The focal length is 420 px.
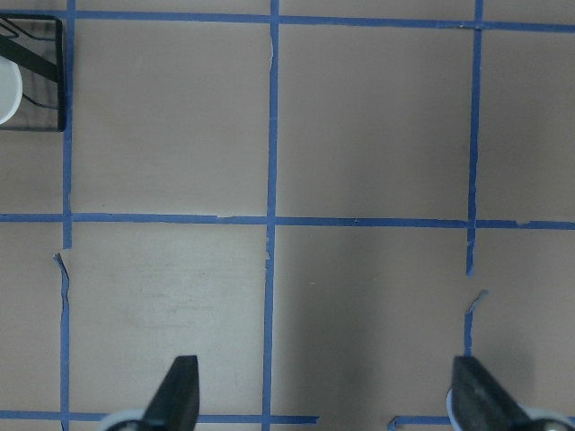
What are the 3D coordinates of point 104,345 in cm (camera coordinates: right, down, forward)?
(-22.2, 15.6, 49.5)

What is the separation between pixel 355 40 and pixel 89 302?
44.3 cm

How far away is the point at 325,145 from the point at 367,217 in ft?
0.328

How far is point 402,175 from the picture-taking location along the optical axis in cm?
49.7

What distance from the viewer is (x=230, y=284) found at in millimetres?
496

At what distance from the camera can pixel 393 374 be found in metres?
0.501

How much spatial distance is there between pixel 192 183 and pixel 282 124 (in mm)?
128

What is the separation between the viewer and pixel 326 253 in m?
0.497

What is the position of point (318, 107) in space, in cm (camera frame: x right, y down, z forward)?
(3.2, -12.8, 49.4)

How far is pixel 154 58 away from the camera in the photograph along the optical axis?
0.490 metres

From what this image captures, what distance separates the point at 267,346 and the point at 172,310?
0.398ft

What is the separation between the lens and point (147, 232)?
49.3 cm

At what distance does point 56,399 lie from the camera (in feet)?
1.623

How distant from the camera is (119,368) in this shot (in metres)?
0.495

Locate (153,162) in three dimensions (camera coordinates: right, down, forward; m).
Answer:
(-0.164, -0.061, 0.492)

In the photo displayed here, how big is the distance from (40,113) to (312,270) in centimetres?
36.7

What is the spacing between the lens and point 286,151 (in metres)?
0.494

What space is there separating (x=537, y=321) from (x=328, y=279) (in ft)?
0.851
